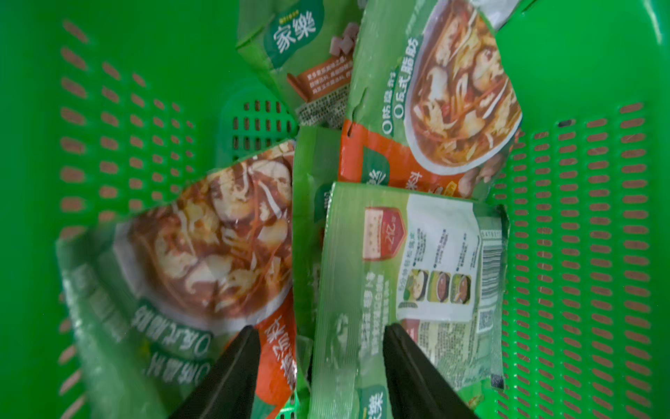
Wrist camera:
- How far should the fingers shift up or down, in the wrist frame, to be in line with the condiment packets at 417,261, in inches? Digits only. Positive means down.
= -0.3
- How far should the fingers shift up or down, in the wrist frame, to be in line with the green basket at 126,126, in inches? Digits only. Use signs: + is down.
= -2.9
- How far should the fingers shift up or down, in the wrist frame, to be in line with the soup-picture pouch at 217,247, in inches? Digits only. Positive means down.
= -1.1
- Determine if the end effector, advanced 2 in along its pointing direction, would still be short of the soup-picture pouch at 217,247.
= nope
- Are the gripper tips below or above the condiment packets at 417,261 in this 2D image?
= below
